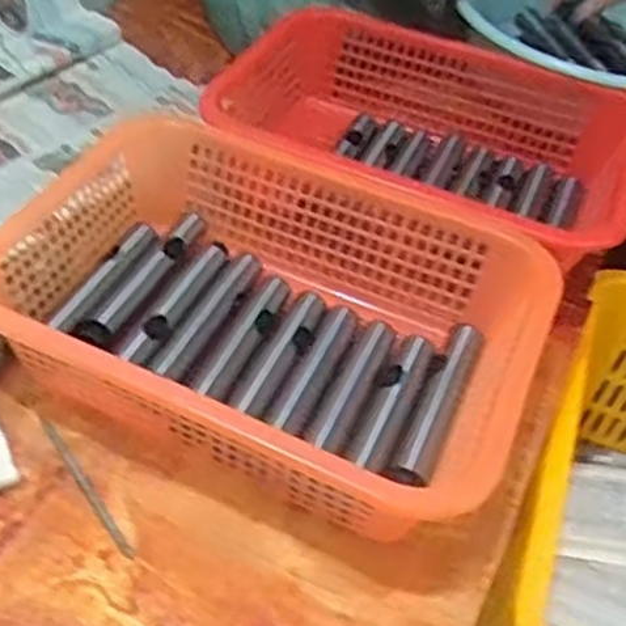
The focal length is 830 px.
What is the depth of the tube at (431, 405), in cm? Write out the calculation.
Edge pixels: (475, 329), (400, 483)
Actual span ≈ 11.3 cm
Span in pixels = sqrt((475 - 400)^2 + (483 - 329)^2) = 171 px
Depth = focal length * actual span / span in pixels = 830 * 11.3 / 171 = 54.8 cm
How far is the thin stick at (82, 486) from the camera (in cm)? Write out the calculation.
Edge pixels: (43, 418), (132, 558)
Actual span ≈ 10.3 cm
Span in pixels = sqrt((132 - 43)^2 + (558 - 418)^2) = 166 px
Depth = focal length * actual span / span in pixels = 830 * 10.3 / 166 = 51.5 cm
